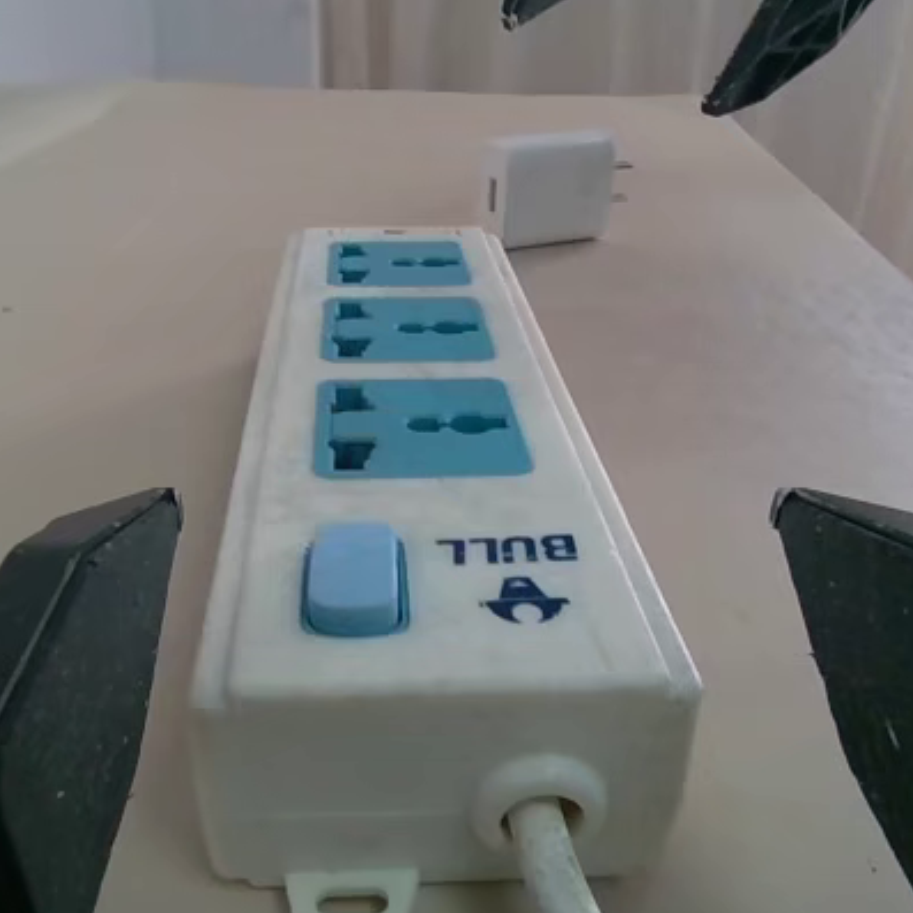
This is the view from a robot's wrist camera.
The width across the charger at 550,180 works out to 50 mm.
The camera sees the charger at 550,180 at a depth of 328 mm.
